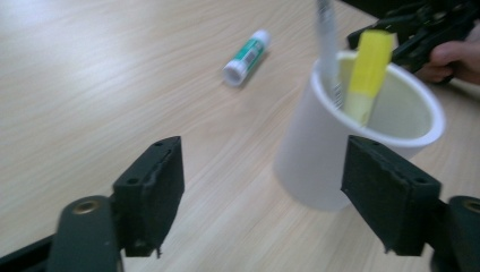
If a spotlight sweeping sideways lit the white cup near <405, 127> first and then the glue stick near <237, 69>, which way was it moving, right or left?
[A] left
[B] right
[A] left
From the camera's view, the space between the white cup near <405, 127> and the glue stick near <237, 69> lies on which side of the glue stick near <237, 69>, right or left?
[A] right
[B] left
[A] right
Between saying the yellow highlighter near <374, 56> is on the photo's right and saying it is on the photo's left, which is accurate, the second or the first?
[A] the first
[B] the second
[A] the first
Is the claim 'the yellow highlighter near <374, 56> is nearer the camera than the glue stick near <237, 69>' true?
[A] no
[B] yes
[B] yes
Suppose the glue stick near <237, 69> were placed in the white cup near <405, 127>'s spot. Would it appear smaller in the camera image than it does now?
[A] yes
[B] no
[B] no
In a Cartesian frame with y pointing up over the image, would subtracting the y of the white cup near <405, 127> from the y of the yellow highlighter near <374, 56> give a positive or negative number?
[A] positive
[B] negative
[A] positive
